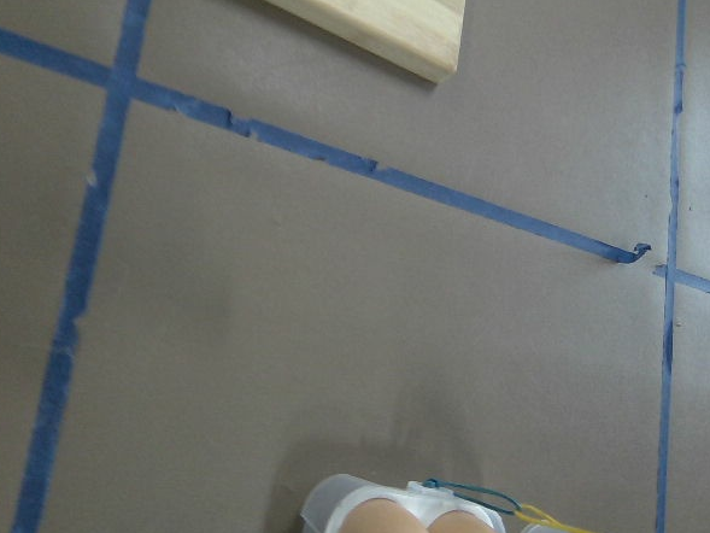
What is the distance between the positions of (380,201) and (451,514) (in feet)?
0.53

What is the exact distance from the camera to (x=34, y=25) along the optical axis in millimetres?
230

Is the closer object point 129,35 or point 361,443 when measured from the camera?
point 129,35

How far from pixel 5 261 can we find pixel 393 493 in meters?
0.19

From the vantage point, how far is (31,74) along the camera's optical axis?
0.23 meters

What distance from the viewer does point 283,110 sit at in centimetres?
28.2

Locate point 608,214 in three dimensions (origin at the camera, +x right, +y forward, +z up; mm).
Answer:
(179, 399, 37)

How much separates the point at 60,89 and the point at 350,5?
0.483 ft

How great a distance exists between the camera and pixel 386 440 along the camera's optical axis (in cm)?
29.6

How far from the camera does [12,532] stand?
0.695 feet

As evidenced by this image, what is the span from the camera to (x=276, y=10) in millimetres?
285

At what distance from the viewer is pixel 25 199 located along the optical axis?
22.3 centimetres

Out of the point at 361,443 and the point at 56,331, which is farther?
the point at 361,443

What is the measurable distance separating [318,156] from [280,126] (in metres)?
0.03

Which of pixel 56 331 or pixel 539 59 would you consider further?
pixel 539 59

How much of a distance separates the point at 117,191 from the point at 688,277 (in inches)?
16.37

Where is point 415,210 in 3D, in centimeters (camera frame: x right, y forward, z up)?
(3.4, 31.7, 3.2)

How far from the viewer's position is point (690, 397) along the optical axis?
0.43 m

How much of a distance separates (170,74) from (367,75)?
10.6cm

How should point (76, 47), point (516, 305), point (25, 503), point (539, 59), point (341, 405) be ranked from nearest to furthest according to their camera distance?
point (25, 503) → point (76, 47) → point (341, 405) → point (516, 305) → point (539, 59)

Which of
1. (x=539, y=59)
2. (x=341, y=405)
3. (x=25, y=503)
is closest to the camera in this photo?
(x=25, y=503)

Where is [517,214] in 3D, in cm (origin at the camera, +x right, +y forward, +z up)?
(10.3, 35.6, 3.3)

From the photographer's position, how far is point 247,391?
26.1 centimetres
